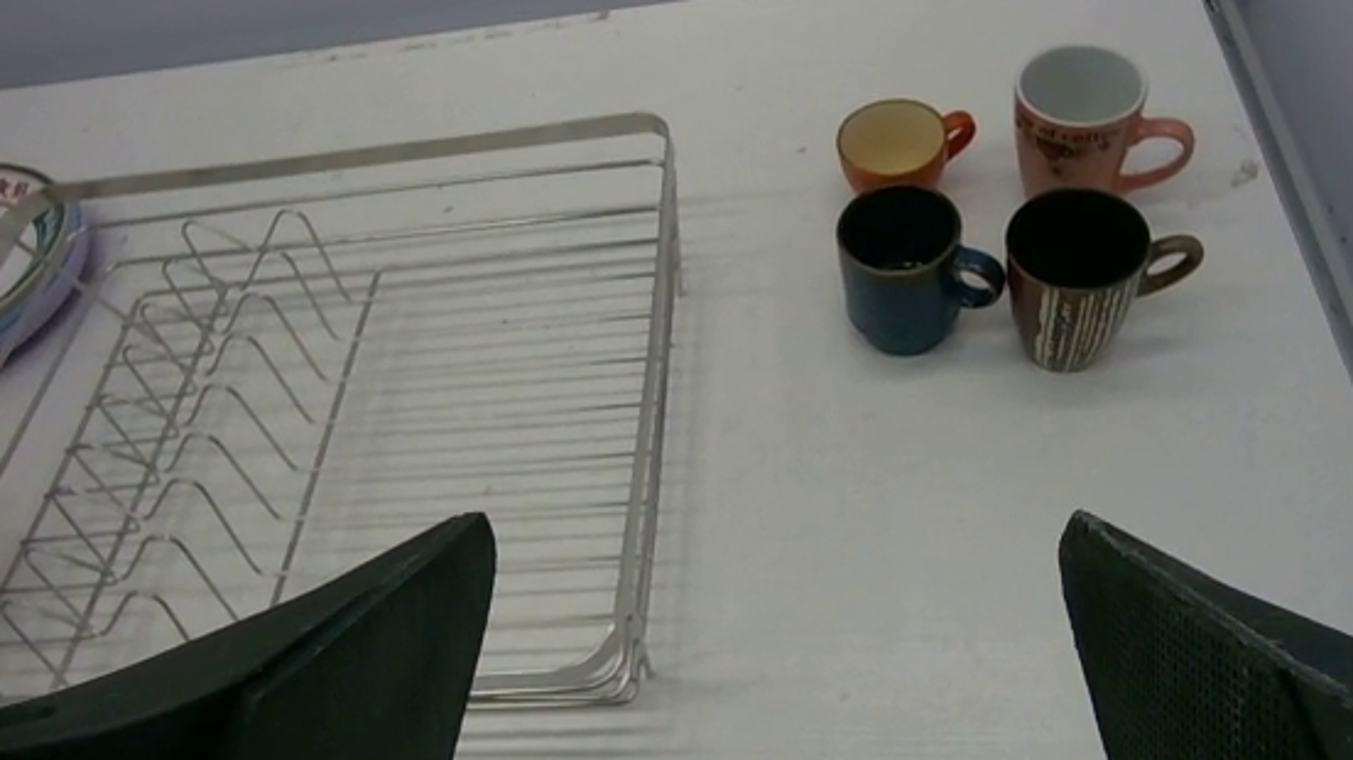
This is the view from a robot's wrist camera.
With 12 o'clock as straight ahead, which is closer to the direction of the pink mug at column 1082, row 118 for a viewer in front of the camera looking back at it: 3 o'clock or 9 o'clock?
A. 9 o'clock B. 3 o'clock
A. 9 o'clock
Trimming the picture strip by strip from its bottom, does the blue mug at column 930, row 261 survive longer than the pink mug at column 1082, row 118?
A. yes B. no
B. no
